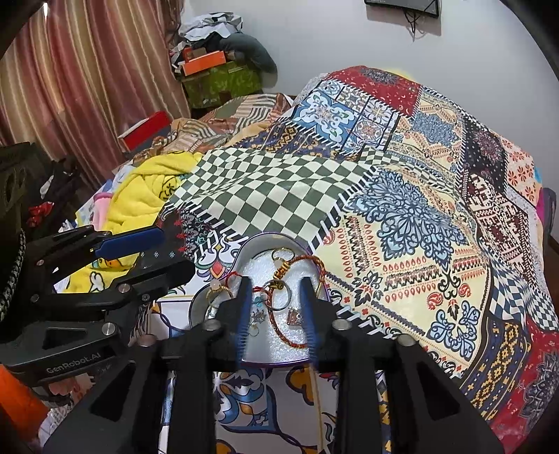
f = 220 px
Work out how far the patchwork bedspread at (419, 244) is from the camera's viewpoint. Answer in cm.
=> The distance between the lens and the patchwork bedspread at (419, 244) is 15.0 cm.
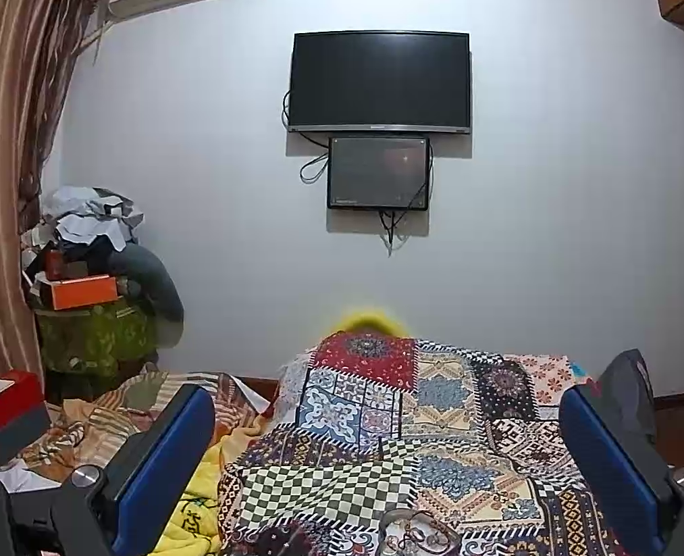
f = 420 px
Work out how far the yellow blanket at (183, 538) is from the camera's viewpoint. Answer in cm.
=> The distance between the lens and the yellow blanket at (183, 538) is 48.8 cm.
